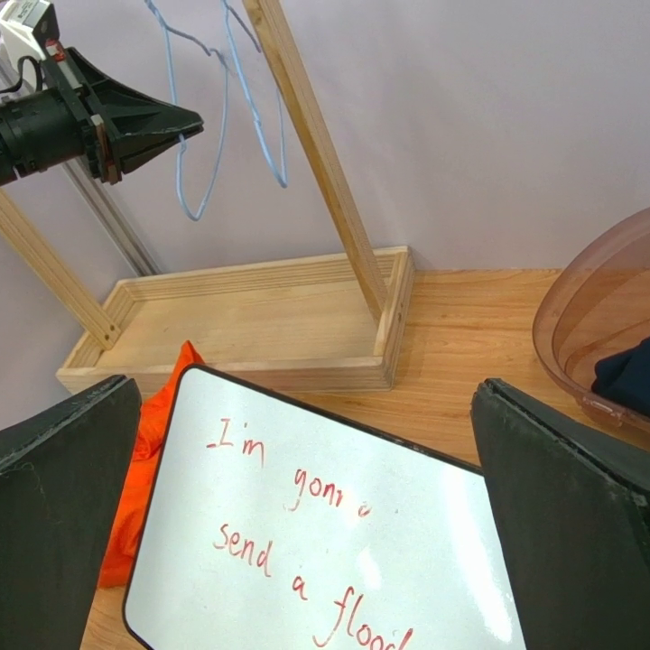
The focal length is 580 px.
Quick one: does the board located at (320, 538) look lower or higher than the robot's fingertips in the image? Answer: In the image, the board located at (320, 538) appears lower than the robot's fingertips.
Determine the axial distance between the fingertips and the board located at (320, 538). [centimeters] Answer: Around 9.2 centimeters forward.
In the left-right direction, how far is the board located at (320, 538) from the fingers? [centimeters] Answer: That's 1.6 centimeters right.
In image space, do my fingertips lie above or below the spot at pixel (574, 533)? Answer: In the picture, the fingertips are above the spot at pixel (574, 533).
